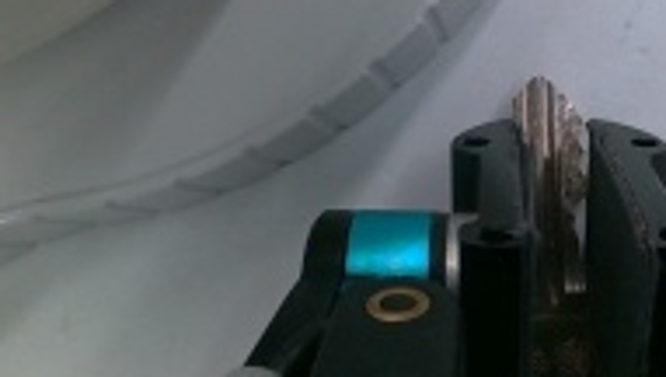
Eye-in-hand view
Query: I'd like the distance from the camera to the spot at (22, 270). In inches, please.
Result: 5.1 inches.
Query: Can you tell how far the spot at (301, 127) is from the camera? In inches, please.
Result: 4.3 inches.
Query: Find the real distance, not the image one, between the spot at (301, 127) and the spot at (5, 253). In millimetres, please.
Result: 50 millimetres.
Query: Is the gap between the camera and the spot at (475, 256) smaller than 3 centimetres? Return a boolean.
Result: False
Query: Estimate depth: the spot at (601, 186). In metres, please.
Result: 0.082 metres.
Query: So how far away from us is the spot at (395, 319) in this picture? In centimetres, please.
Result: 6.7 centimetres.
